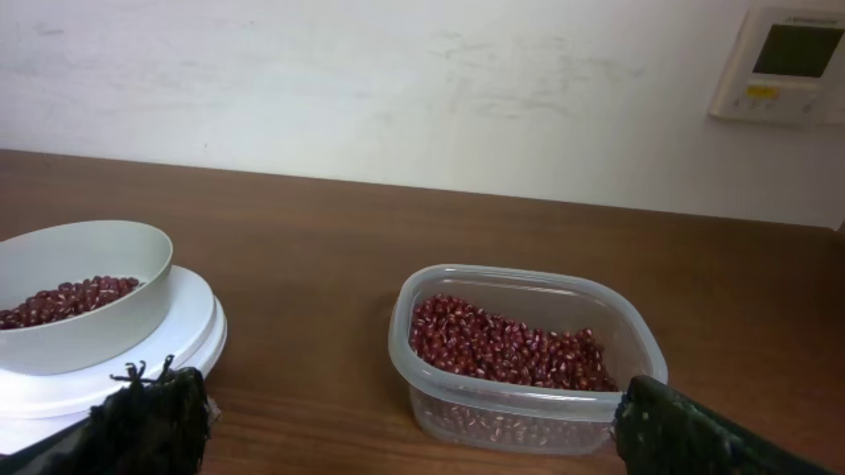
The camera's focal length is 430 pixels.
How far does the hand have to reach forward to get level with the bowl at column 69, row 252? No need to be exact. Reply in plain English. For the fingertips to be even with the bowl at column 69, row 252, the arm must advance 0.20 m.
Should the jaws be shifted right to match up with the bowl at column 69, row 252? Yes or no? No.
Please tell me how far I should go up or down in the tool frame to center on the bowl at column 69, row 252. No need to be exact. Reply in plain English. For the arm to point straight at the bowl at column 69, row 252, its up/down shift in gripper coordinates is 0.07 m down.
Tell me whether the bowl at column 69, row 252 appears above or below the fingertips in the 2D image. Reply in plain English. The bowl at column 69, row 252 appears above the fingertips in the 2D image.
